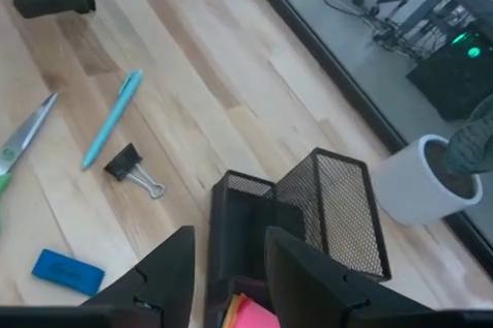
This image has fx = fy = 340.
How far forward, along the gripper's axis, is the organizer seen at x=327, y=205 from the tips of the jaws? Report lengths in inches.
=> 6.1
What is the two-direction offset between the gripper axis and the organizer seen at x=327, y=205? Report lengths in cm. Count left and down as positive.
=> [-9.4, 5.9]
